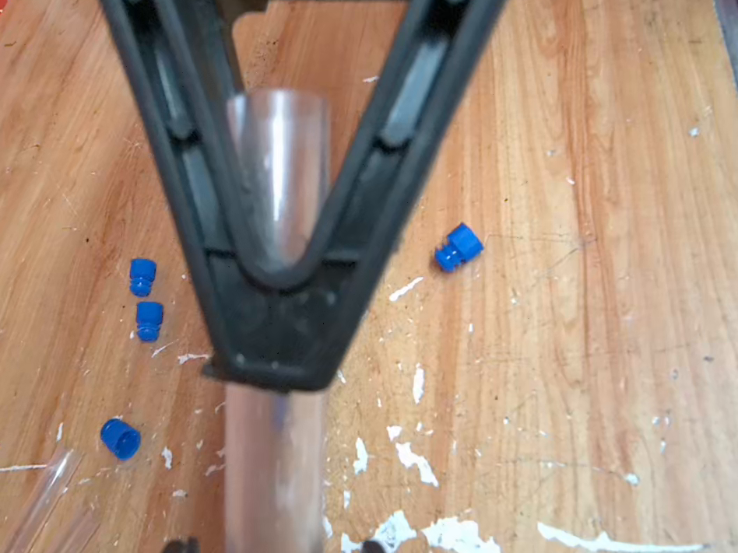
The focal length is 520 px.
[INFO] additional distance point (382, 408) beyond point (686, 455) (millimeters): 35
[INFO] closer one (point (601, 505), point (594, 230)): point (601, 505)
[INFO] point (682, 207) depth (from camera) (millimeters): 257
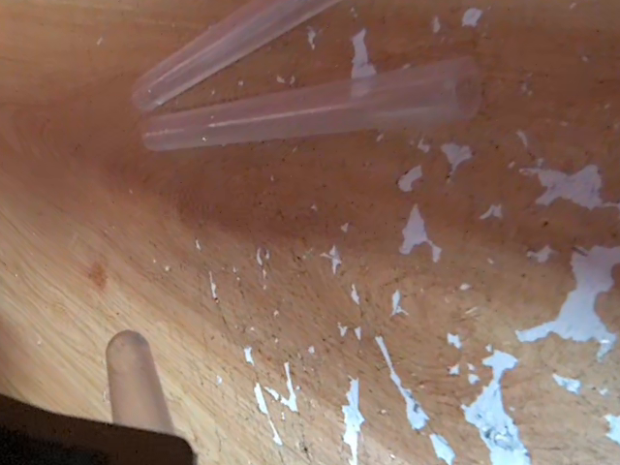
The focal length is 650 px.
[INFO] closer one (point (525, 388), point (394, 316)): point (525, 388)
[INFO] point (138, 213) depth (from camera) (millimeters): 299
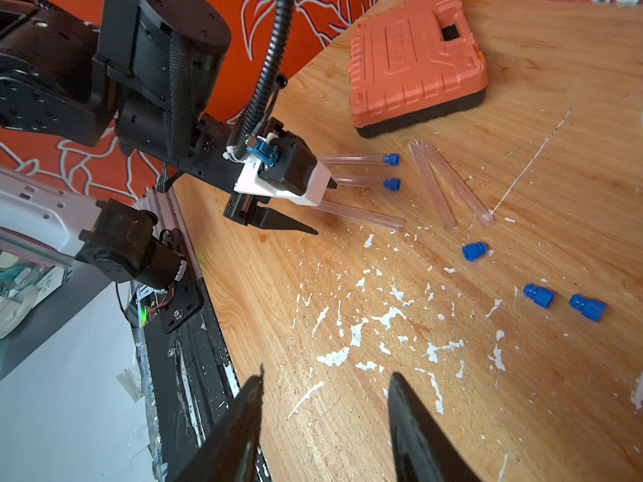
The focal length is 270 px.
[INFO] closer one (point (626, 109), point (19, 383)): point (626, 109)
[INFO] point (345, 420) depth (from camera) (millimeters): 269
